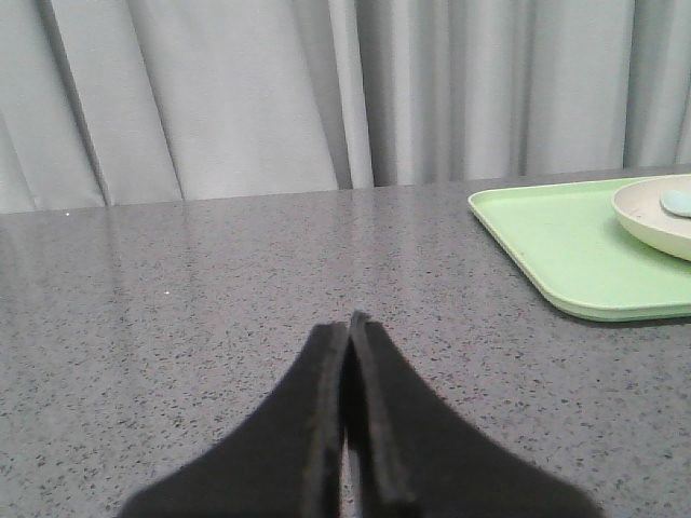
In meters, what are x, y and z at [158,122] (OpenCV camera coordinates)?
(-0.221, -0.132, 0.624)

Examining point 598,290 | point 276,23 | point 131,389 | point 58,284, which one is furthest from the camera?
point 276,23

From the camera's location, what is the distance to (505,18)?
0.59 m

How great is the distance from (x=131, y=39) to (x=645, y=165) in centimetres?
62.2

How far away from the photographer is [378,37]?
60.5cm

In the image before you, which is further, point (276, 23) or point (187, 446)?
point (276, 23)

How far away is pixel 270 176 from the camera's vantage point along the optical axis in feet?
2.13

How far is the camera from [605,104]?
2.055ft

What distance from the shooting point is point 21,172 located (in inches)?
25.63

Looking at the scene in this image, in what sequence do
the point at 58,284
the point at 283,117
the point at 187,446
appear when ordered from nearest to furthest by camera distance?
the point at 187,446, the point at 58,284, the point at 283,117

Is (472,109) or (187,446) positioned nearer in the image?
(187,446)

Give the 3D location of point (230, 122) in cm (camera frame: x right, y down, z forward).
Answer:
(-13.7, -13.3, 62.6)

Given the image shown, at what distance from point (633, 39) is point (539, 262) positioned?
37.9 cm

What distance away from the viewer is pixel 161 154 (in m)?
0.64

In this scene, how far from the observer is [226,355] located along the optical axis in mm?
311

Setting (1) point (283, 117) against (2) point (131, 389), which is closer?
(2) point (131, 389)

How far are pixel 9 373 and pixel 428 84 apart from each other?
1.635ft

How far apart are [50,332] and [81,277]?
99 mm

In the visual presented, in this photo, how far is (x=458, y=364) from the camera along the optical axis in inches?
11.17

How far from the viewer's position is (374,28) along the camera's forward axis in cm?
60.3

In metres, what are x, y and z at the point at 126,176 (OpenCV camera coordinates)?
(-0.265, -0.071, 0.642)

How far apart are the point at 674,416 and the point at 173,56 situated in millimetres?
571

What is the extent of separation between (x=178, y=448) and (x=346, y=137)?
0.46 meters
